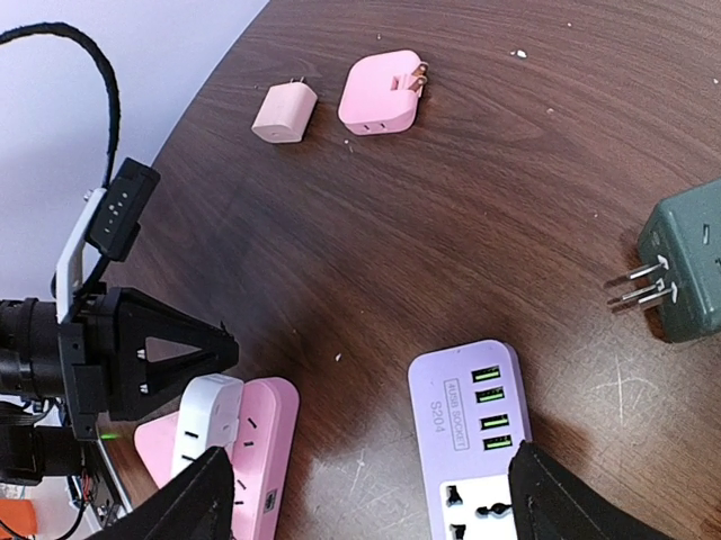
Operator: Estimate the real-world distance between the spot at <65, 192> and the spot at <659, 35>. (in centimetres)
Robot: I'd say 60.9 cm.
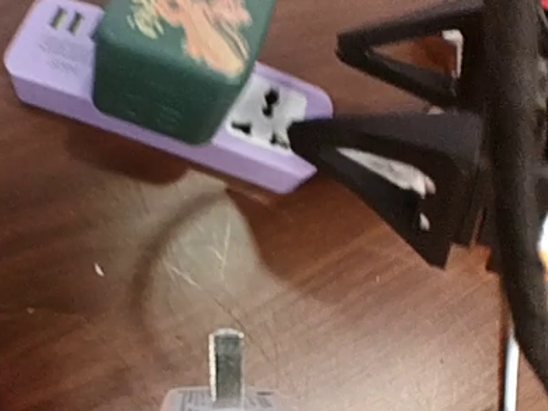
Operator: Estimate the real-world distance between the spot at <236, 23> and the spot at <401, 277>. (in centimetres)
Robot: I'd say 16.9 cm.
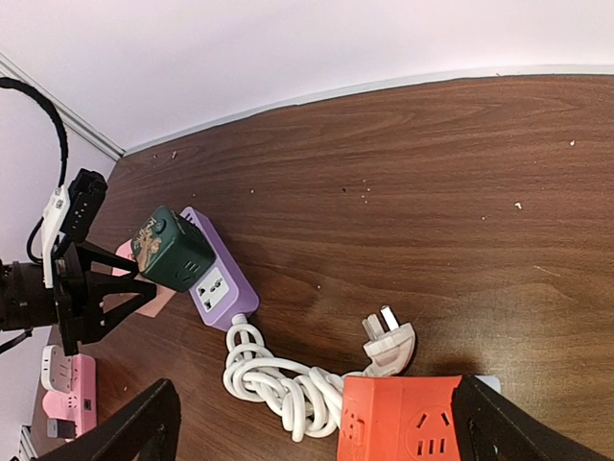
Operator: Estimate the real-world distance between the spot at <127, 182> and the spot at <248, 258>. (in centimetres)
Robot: I'd say 41.8 cm.
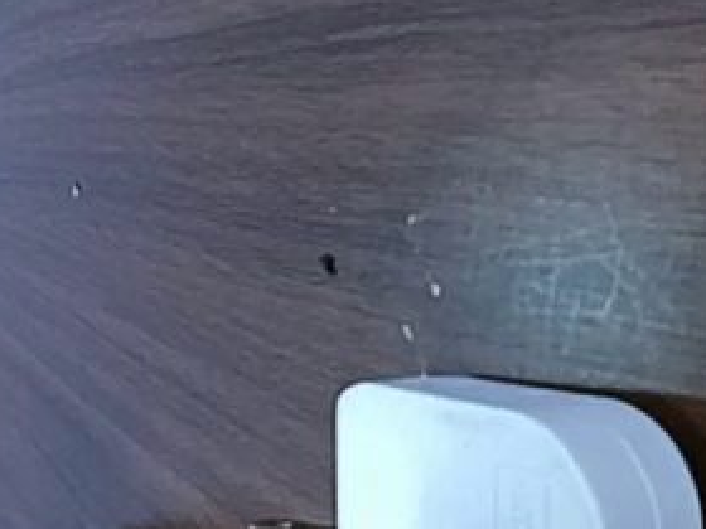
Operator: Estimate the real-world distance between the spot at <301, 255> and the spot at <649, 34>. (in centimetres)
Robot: I'd say 7.5 cm.
